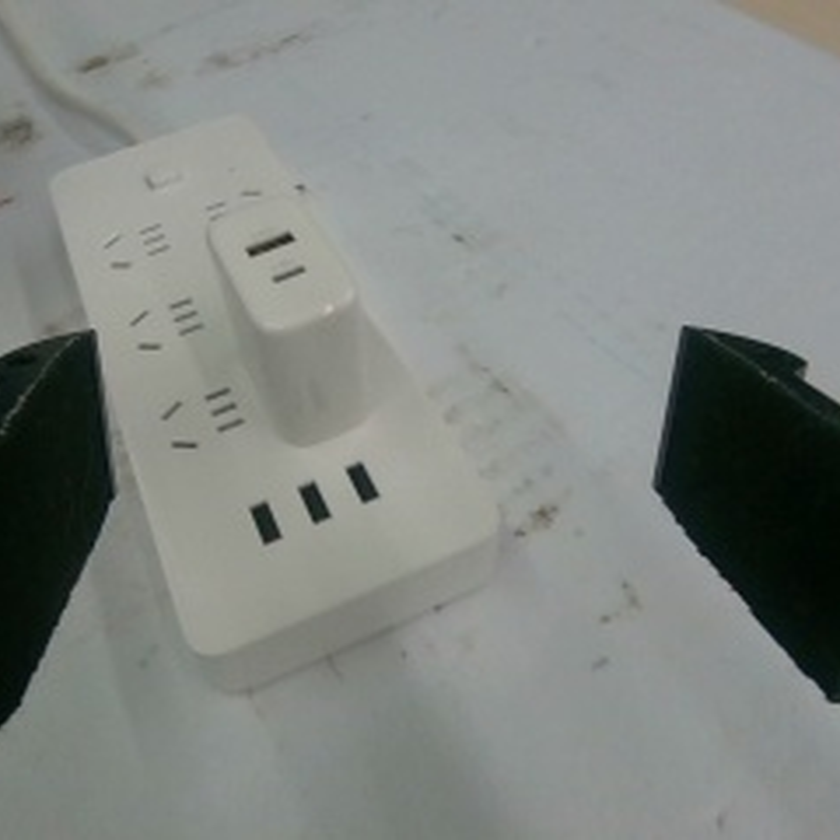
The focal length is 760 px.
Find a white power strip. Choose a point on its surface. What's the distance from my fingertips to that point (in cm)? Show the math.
Where the fingertips would meet: at (384, 463), depth ≈ 11.2 cm
White power strip: at (313, 491), depth ≈ 20.5 cm
Ahead = object depth - fingertip depth = 20.5 - 11.2 = 9.3 cm
Right of the fingertips ≈ -1.2 cm
Down from the fingertips ≈ 1.3 cm
Straight-line distance = sqrt(ahead^2 + right^2 + down^2) = sqrt(9.3^2 + (-1.2)^2 + 1.3^2) = 9.5 cm
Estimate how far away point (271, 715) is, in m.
0.201
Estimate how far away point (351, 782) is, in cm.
18.9
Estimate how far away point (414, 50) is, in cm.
38.3
